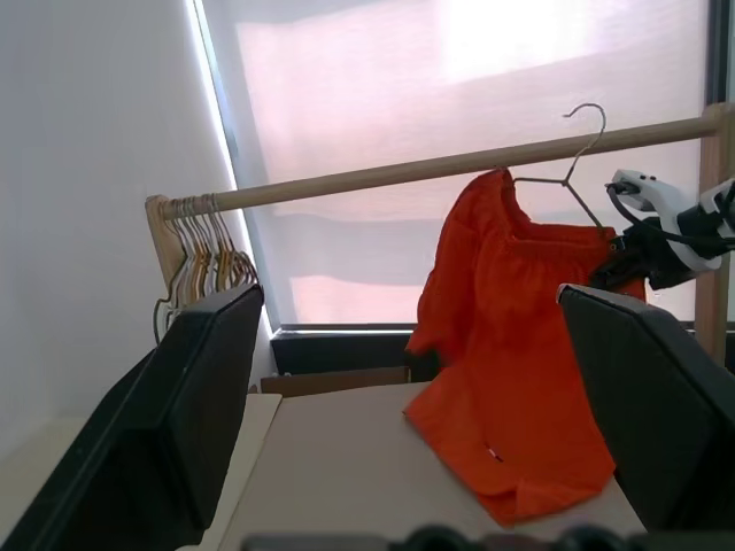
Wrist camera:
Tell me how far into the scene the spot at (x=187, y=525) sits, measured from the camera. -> About 7.2 centimeters
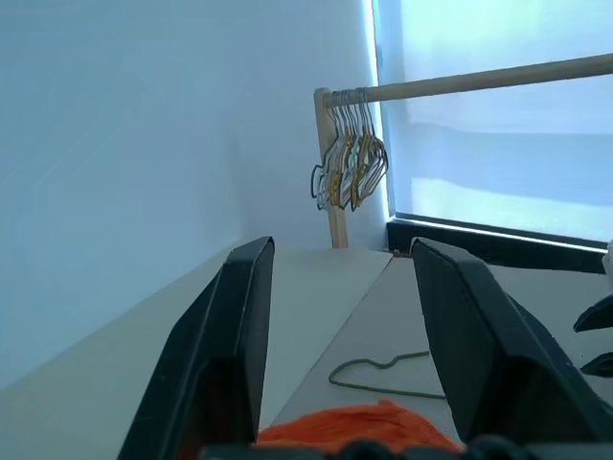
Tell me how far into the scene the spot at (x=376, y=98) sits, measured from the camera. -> About 78.2 centimeters
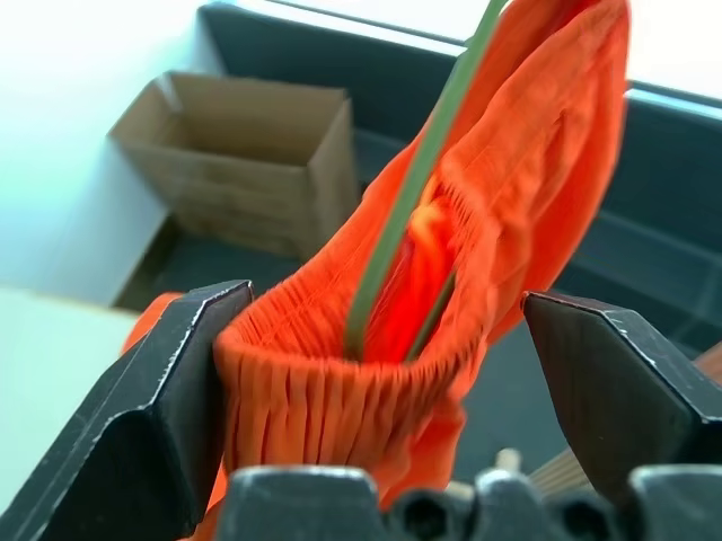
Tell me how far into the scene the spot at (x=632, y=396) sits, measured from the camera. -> About 6.8 centimeters
